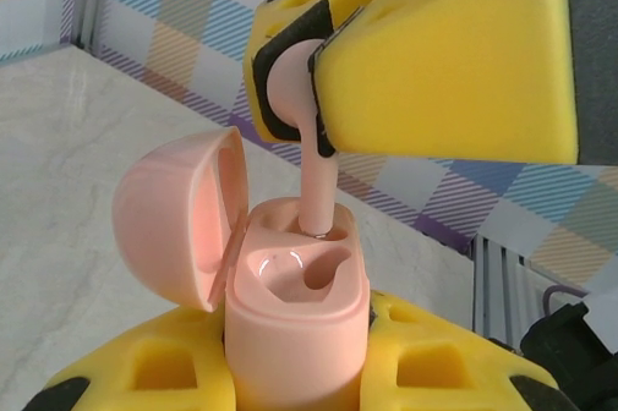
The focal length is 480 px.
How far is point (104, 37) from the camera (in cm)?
84.3
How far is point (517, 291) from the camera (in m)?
0.659
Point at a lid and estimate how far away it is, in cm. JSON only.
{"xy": [182, 198], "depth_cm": 6.8}
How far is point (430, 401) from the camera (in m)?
0.057
